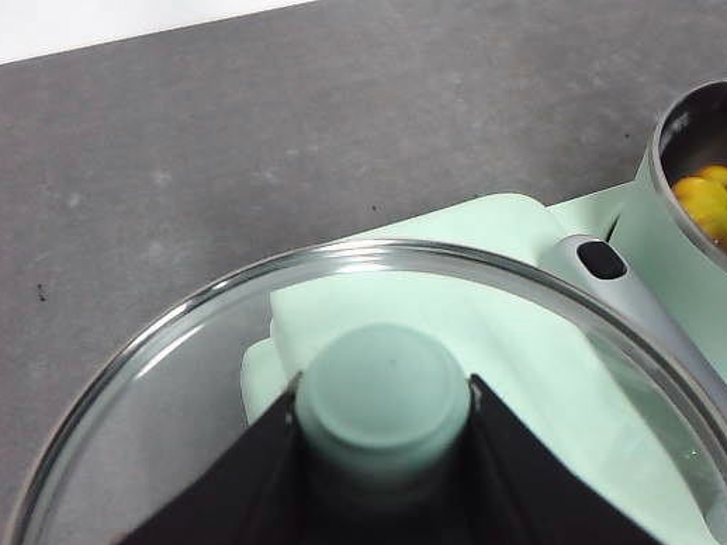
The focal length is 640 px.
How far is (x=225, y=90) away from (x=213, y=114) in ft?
0.108

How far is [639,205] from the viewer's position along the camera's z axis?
316 mm

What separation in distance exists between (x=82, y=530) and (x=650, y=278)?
0.886 ft

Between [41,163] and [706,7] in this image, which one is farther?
[706,7]

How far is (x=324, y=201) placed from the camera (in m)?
0.477

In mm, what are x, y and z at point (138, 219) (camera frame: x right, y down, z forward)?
(-162, -38, 468)

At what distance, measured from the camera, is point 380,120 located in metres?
0.532

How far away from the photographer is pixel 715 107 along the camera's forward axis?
12.91 inches

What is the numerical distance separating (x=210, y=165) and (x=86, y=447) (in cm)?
37.7

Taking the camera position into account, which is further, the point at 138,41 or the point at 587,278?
the point at 138,41

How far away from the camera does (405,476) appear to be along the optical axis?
0.100 meters

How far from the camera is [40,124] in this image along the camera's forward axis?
0.530m

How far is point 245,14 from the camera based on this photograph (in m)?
0.626

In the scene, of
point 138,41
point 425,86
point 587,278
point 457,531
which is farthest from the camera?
point 138,41

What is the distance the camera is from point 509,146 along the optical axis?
1.676 ft

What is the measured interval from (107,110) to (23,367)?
241 mm

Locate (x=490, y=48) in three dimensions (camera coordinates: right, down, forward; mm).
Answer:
(119, -211, 591)

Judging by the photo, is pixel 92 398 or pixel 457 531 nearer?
pixel 457 531

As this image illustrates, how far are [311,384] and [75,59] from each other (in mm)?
577

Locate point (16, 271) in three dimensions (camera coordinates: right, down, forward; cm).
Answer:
(-23.3, -0.1, 44.0)

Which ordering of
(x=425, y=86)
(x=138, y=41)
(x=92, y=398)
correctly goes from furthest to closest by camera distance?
(x=138, y=41), (x=425, y=86), (x=92, y=398)

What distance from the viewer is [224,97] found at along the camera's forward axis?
0.551m

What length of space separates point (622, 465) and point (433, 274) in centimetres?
7.3
